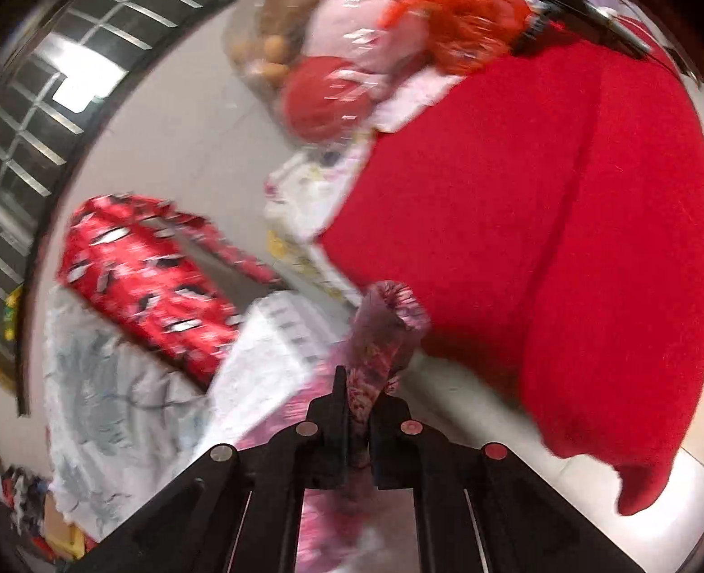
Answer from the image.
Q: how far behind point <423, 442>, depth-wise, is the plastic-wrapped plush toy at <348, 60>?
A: ~22.9 cm
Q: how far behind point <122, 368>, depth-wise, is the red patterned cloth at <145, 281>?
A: ~6.1 cm
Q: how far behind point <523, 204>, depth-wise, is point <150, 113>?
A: ~22.6 cm
